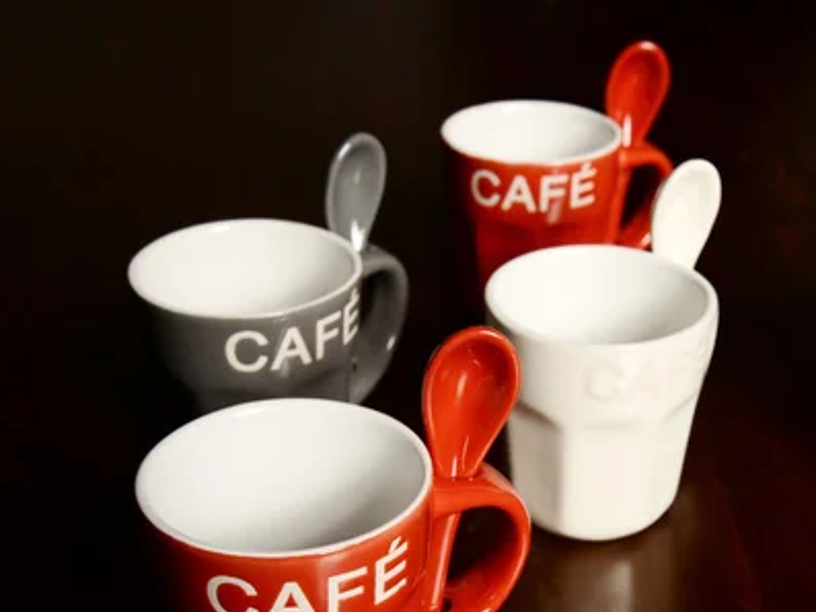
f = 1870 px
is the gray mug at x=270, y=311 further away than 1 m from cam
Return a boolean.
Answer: False
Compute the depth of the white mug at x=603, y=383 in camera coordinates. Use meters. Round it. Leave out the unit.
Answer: 0.46
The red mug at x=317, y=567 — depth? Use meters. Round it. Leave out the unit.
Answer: 0.39
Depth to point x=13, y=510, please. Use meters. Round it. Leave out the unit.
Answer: 0.48
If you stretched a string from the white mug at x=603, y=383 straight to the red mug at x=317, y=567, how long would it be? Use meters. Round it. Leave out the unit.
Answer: 0.10
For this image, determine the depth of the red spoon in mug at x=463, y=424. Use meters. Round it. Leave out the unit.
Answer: 0.43
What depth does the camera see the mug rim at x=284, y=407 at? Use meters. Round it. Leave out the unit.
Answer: 0.44
